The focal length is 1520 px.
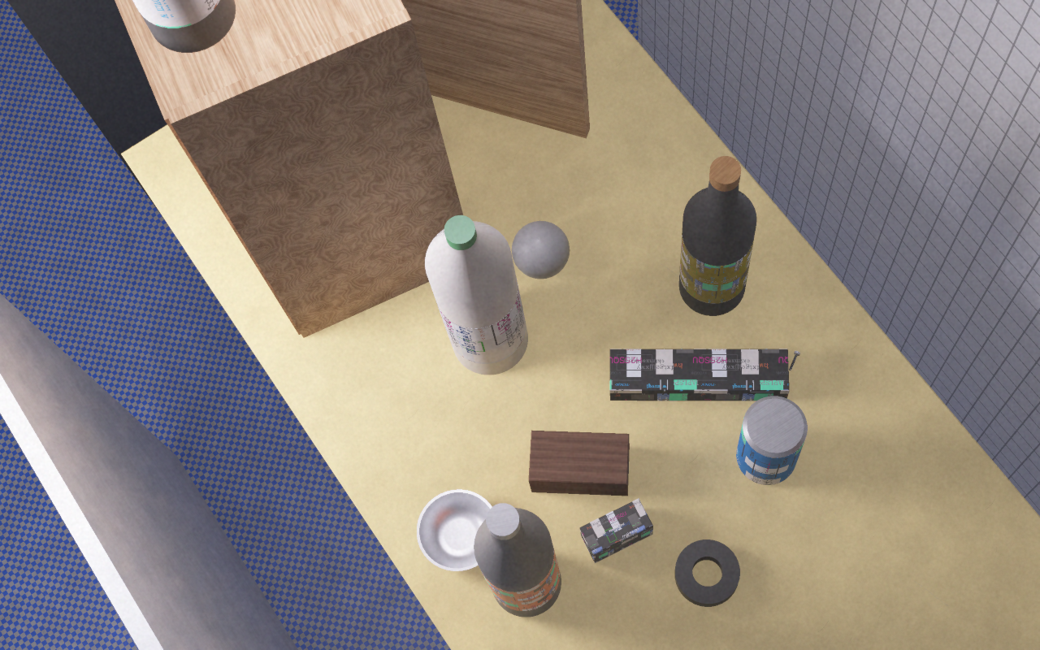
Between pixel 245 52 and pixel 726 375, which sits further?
pixel 726 375

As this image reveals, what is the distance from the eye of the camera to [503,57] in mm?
1702

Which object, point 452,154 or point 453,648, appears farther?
point 452,154

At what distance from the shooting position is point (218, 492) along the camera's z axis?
2.695 meters

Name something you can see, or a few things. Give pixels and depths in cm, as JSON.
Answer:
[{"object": "bottle", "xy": [478, 295], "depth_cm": 150.8}, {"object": "box", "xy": [617, 530], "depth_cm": 161.1}]

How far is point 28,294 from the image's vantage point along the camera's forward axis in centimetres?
285.7

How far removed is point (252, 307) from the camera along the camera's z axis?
70.11 inches

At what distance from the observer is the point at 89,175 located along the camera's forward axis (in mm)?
2934

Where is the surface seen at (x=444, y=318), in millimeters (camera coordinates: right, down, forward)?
(-80, -7, 1606)

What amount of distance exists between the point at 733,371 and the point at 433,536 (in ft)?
1.230

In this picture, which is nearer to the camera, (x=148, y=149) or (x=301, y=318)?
(x=301, y=318)

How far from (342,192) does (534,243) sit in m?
0.288

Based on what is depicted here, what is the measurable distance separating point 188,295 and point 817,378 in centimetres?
148.2

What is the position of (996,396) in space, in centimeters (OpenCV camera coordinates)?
(64.6, 9.7, 206.2)

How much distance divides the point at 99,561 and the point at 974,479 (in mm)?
926

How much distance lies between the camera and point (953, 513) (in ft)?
5.368

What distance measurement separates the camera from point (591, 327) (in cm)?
174.1

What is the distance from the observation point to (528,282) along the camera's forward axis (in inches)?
69.51
